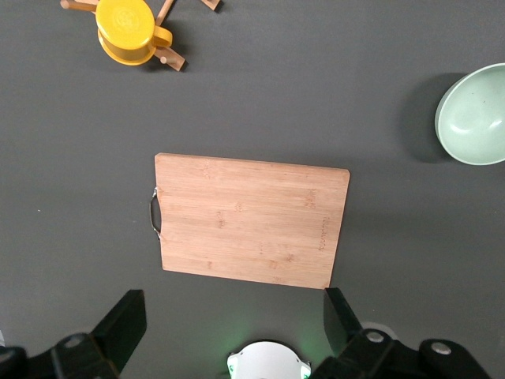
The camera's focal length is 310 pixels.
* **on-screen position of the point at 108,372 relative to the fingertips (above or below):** below
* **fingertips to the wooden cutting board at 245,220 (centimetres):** 39
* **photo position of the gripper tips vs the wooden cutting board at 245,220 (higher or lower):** lower
